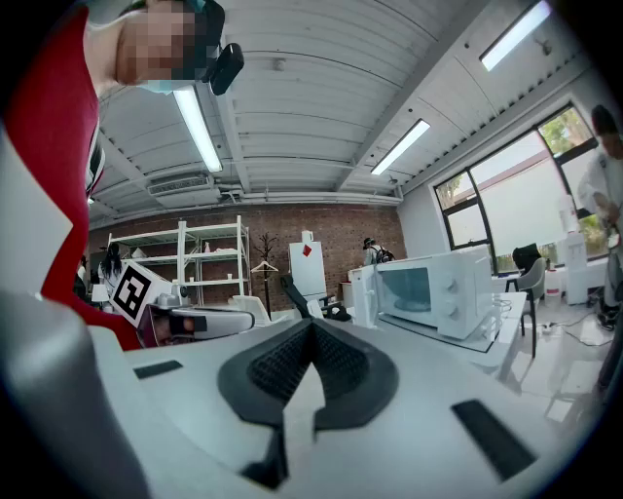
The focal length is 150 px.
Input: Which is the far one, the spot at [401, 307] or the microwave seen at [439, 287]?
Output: The spot at [401, 307]
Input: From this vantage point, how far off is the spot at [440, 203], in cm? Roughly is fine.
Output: 266 centimetres
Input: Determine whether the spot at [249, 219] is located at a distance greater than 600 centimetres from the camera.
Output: No
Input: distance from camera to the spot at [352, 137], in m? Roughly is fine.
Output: 1.89 metres
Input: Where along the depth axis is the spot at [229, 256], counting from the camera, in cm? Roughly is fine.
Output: 241 centimetres
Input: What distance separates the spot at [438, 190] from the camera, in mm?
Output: 2652 millimetres
